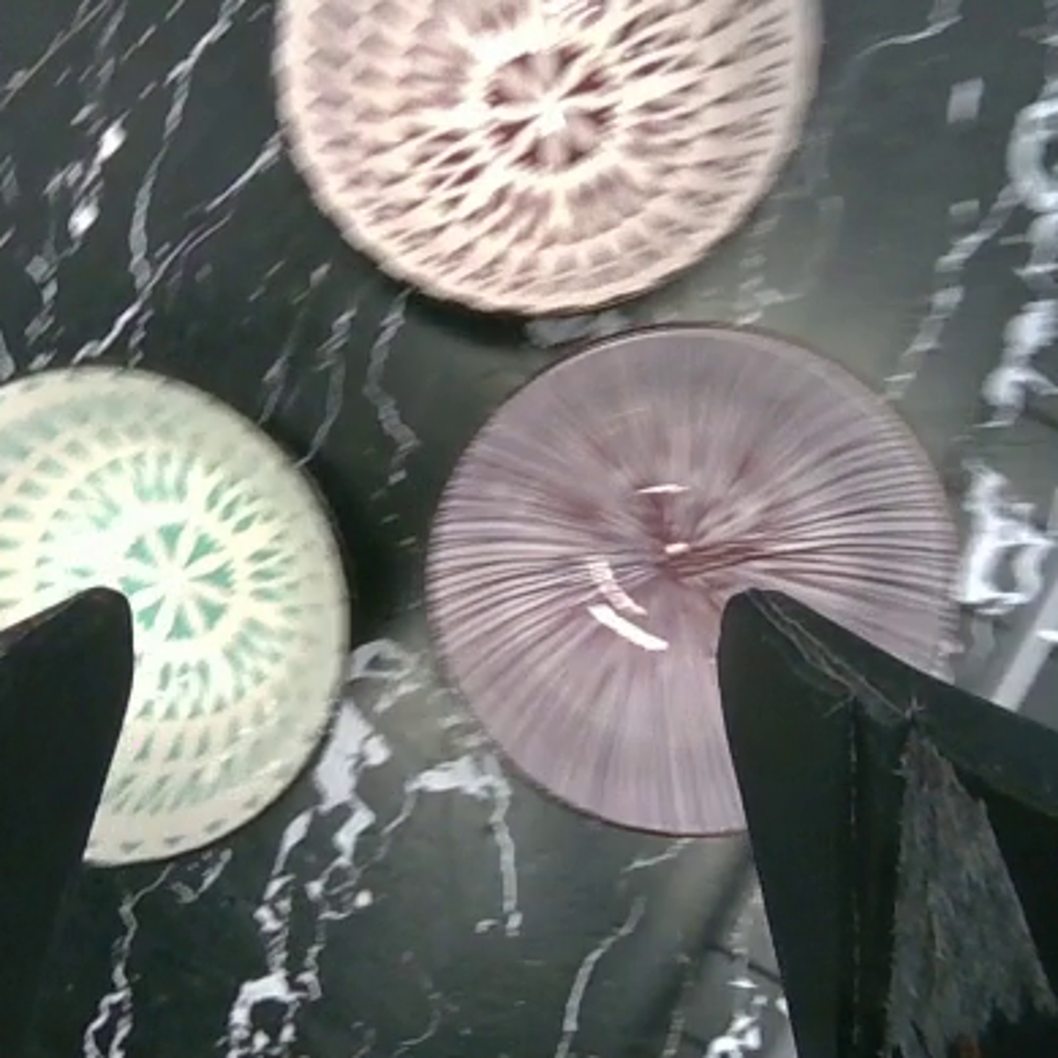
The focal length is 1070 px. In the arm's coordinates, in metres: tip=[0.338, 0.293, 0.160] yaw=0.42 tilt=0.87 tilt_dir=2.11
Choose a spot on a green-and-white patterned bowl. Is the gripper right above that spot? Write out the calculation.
Green-and-white patterned bowl: at (80, 480)
Spot straight below the gripper: (497, 550)
Offset right in the picture ≈ -0.102 m
Offset up in the picture ≈ 0.016 m
Picture right, in the arm's axes = (cos(yaw), sin(yaw)) = (cos(0.42), sin(0.42)) = (0.913, 0.408)
Picture up, in the arm's axes = (-sin(yaw), cos(yaw)) = (-0.408, 0.913)
Move = offset right × picture right + offset up × picture up = -0.102 × (0.913, 0.408) + 0.016 × (-0.408, 0.913) = (-0.100, -0.027) m
New position = tip + move = (0.338, 0.293) + (-0.100, -0.027) = (0.238, 0.266) m
Distance to move = √((-0.100)² + (-0.027)²) = 0.104 m
Lined up (within 0.02 m)? 0.104 ≥ 0.02, so no
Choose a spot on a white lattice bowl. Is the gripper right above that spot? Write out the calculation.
White lattice bowl: at (550, 28)
Spot straight below the gripper: (497, 550)
Offset right in the picture ≈ 0.011 m
Offset up in the picture ≈ 0.129 m
Picture right, in the arm's axes = (cos(yaw), sin(yaw)) = (cos(0.42), sin(0.42)) = (0.913, 0.408)
Picture up, in the arm's axes = (-sin(yaw), cos(yaw)) = (-0.408, 0.913)
Move = offset right × picture right + offset up × picture up = 0.011 × (0.913, 0.408) + 0.129 × (-0.408, 0.913) = (-0.043, 0.122) m
New position = tip + move = (0.338, 0.293) + (-0.043, 0.122) = (0.295, 0.415) m
Distance to move = √((-0.043)² + 0.122²) = 0.129 m
Lined up (within 0.02 m)? 0.129 ≥ 0.02, so no
